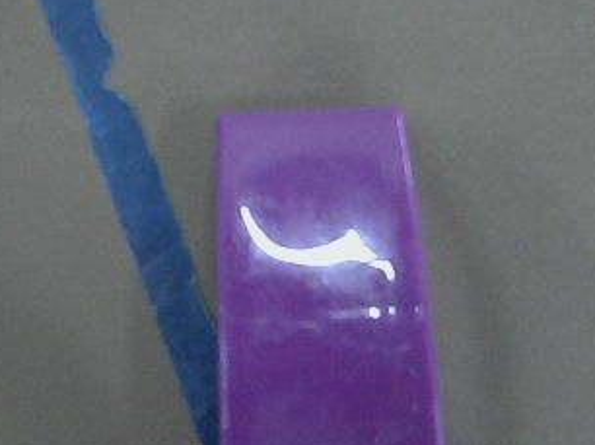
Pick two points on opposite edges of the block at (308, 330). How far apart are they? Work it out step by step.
True span ≈ 3.2 cm
Opposite edges: (220, 333), (430, 328)
Span in the image = √((430 - 220)² + (333 - 328)²) = 210 px
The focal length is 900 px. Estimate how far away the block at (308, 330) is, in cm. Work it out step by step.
Distance from the camera = focal length × true span / span in the image = 900 × 3.2 / 210 = 13.7 cm
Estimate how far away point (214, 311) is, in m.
0.16
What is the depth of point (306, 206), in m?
0.14
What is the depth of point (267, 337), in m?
0.14
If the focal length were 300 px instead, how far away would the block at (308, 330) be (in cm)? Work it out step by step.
Distance from the camera = focal length × true span / span in the image = 300 × 3.2 / 210 = 4.6 cm
